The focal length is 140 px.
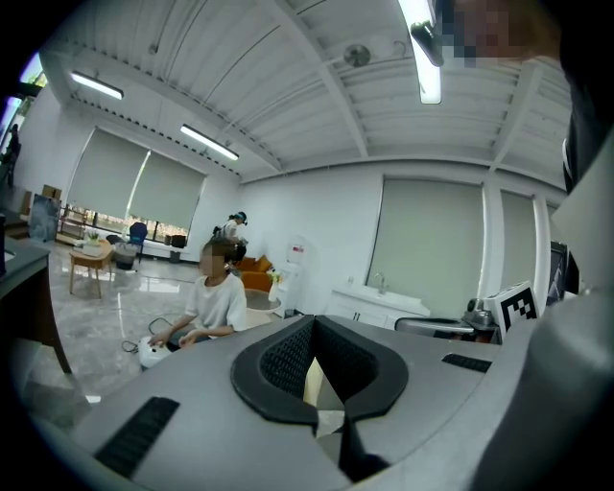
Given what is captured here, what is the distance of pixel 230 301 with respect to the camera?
0.789 meters

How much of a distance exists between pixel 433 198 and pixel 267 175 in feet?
11.066

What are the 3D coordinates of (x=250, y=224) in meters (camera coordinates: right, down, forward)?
(-1.451, -0.498, 3.392)

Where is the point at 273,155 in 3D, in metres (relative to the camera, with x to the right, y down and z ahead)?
(-0.760, -1.878, 2.719)

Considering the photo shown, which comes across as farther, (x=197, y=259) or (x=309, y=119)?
(x=197, y=259)

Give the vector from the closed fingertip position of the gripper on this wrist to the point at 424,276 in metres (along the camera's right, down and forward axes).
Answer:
(1.470, 0.356, 1.463)

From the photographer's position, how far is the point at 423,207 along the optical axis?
170.5 centimetres

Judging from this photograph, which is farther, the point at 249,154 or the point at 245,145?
the point at 249,154

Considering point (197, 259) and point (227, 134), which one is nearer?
point (227, 134)

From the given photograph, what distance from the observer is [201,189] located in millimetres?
3311

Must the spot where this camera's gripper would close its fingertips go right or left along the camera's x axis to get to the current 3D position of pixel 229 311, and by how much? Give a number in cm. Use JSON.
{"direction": "left", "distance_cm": 49.2}

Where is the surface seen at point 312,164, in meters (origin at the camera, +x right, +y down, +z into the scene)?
(0.040, -1.516, 2.515)

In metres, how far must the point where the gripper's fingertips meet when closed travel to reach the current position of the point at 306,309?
2.326

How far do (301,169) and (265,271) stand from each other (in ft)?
6.920

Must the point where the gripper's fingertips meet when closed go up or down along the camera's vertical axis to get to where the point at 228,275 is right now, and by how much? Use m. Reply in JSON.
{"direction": "down", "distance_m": 0.142}

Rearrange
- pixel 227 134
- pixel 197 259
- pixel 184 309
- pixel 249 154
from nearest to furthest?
pixel 184 309 < pixel 227 134 < pixel 249 154 < pixel 197 259

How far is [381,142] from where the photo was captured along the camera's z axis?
176.5 cm

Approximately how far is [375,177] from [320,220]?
3.674 feet

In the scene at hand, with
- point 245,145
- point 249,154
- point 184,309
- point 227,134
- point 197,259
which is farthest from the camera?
point 197,259

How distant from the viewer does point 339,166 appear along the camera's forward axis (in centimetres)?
241.5

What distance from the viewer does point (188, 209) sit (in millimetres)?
3160

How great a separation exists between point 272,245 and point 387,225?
209.2cm

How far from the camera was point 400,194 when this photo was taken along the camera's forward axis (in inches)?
74.78

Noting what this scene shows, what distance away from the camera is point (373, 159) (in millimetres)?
1940

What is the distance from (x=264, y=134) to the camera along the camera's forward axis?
6.965 ft

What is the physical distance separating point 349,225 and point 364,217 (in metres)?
0.249

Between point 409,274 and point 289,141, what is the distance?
2.833 metres
